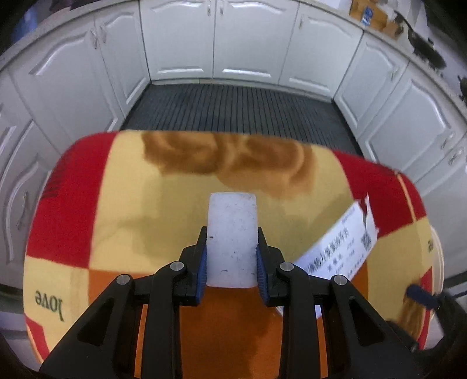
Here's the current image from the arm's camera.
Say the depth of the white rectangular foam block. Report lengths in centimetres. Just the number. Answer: 9
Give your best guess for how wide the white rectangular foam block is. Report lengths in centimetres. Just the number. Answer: 3
